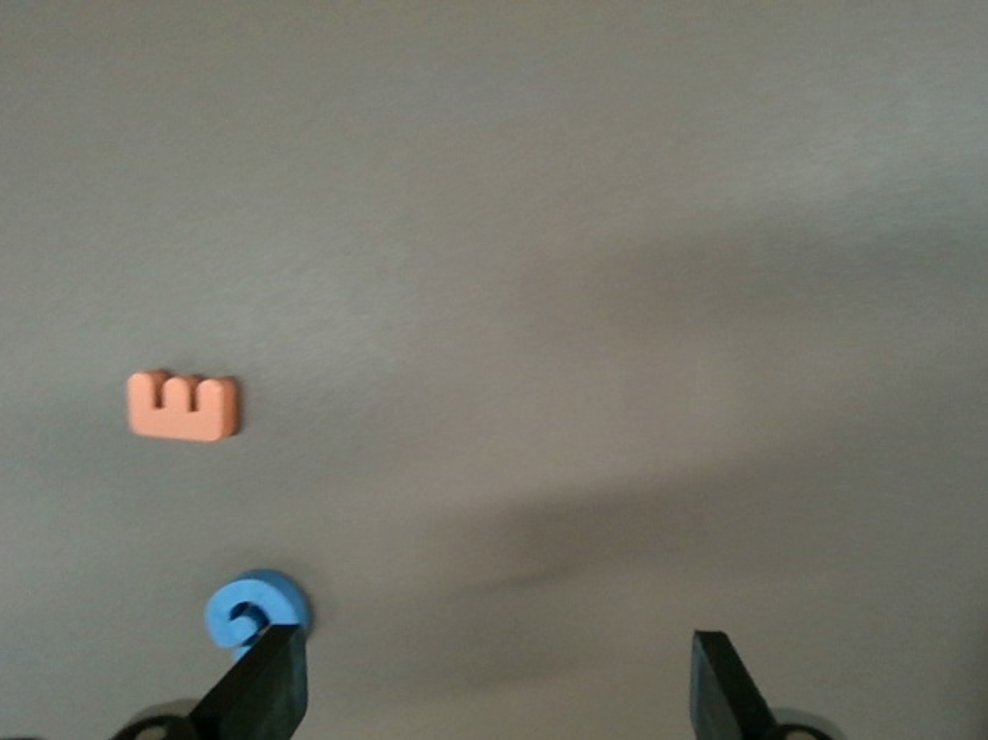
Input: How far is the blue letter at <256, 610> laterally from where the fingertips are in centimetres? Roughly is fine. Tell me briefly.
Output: About 9 cm left, I think.
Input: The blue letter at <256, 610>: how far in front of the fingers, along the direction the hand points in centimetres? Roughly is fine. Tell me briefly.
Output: 6 cm ahead.
